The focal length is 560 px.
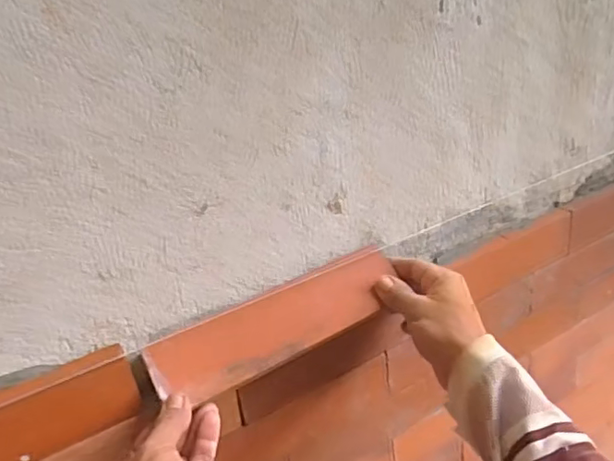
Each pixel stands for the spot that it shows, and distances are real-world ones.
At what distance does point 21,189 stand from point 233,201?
0.503 ft

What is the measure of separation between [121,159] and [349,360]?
29.0cm

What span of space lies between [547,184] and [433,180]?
19.4 centimetres

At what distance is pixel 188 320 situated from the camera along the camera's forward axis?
1.595 feet

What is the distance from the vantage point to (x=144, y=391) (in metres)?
0.463

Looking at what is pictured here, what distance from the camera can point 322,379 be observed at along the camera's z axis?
548 millimetres

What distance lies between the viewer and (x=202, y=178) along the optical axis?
0.452 metres

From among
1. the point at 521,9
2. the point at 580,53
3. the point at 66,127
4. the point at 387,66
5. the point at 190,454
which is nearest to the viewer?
the point at 66,127

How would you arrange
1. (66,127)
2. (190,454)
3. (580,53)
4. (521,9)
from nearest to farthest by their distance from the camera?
1. (66,127)
2. (190,454)
3. (521,9)
4. (580,53)

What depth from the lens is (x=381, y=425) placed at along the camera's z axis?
0.616 meters

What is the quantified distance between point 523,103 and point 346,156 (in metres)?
0.242

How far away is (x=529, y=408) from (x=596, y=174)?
46.3cm

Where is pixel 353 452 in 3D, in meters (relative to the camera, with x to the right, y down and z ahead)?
(0.051, 0.241, 0.614)

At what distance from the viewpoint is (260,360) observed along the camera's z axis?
473mm

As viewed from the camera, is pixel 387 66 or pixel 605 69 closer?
pixel 387 66

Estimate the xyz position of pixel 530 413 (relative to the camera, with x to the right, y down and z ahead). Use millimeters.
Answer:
(161, 132, 399)

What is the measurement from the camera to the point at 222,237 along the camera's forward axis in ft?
1.568

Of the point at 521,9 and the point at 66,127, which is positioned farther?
the point at 521,9

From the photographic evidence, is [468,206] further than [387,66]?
Yes

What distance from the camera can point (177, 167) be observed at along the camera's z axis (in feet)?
1.439

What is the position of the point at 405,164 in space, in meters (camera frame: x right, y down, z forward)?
(0.099, -0.065, 0.558)

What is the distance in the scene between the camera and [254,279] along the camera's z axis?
50.8 centimetres

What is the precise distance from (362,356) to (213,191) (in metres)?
0.230
